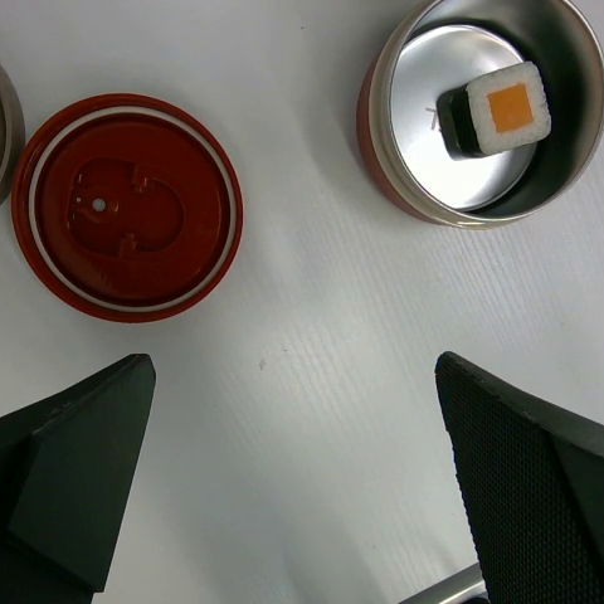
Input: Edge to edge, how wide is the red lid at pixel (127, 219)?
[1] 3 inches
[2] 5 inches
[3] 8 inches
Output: [2] 5 inches
